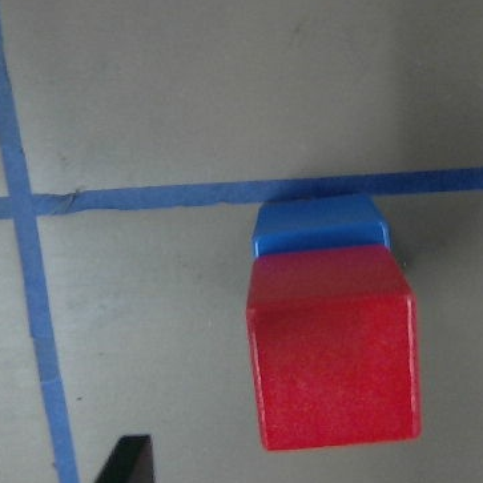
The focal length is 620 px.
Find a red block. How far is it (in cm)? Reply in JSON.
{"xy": [331, 312], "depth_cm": 17.9}
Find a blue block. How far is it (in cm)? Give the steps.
Position in the image: (343, 221)
Edge pixels: (255, 229), (383, 219)
Apparent span = √((383 - 255)² + (229 - 219)²) = 128 px
Real span ≈ 4.8 cm
Distance from the camera = focal length · real span / apparent span = 620 · 4.8 / 128 = 23.2 cm
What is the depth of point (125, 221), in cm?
27.0
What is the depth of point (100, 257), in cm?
27.4
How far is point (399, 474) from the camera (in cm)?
30.3
